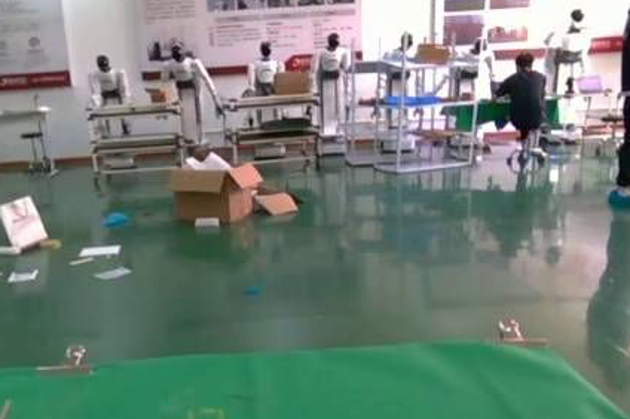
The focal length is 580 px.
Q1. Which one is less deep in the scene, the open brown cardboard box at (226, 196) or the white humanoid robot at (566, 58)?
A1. The open brown cardboard box

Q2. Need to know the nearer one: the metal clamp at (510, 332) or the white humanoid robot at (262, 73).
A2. The metal clamp

